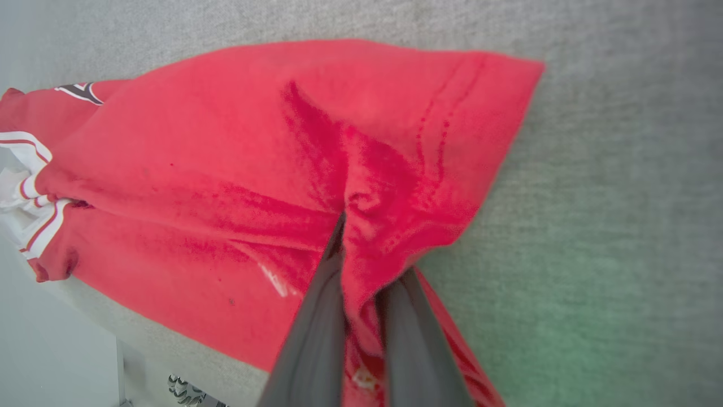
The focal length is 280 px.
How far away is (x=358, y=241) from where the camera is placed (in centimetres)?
8.0

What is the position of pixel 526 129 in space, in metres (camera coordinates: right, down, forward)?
(0.045, -0.019, 0.074)

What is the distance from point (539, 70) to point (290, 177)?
8.3cm

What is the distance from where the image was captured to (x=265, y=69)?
9.6cm

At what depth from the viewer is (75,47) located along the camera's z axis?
0.203m

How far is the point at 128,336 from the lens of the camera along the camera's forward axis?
0.220 metres

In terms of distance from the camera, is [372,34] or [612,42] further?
[372,34]

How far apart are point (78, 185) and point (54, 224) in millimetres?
73

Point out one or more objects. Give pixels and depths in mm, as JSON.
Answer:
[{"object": "garment", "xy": [226, 169], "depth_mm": 120}]

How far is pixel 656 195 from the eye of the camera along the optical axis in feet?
0.206

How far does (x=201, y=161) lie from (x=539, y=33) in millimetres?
135

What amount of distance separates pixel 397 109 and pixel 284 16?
6.4cm

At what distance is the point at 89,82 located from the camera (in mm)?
189

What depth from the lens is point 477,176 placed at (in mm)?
78

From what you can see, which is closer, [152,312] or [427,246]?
[427,246]

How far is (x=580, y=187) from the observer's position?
0.069 metres

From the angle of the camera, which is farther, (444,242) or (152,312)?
(152,312)

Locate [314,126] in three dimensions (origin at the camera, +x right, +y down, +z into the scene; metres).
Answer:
(-0.015, -0.025, 0.093)
